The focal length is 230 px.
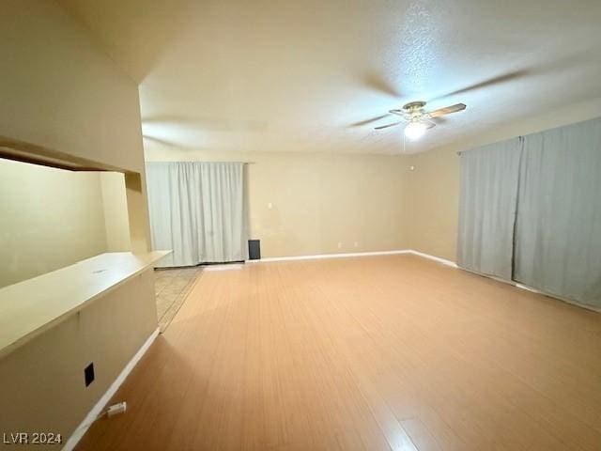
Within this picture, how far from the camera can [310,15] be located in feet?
4.35

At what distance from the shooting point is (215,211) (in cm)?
487

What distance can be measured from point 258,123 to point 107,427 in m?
3.16

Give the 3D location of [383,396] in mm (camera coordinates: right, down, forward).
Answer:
(567, 1162, 1593)

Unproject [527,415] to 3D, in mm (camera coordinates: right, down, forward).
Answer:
(1377, 1155, 1419)

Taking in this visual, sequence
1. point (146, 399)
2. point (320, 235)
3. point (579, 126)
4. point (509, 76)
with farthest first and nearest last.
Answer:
point (320, 235) > point (579, 126) > point (509, 76) > point (146, 399)

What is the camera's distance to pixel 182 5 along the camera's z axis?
123 centimetres

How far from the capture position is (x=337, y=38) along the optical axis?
1508mm

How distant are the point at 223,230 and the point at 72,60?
12.5 ft

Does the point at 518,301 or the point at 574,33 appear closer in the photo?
the point at 574,33

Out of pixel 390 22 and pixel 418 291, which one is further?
pixel 418 291

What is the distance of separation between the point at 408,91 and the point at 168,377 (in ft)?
10.7

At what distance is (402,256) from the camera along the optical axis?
5422 mm

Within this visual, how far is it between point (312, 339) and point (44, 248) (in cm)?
305

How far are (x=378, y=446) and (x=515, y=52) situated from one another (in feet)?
8.91

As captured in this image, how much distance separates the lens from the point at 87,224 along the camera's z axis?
3.62m

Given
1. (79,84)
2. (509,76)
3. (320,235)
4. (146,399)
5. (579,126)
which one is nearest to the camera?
(79,84)

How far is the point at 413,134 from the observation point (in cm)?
267

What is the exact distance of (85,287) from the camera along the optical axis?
1.33 m

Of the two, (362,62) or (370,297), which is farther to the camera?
(370,297)

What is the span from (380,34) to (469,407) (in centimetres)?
243

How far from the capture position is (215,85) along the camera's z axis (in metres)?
2.09

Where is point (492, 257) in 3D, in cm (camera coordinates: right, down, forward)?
(305, 51, 371)
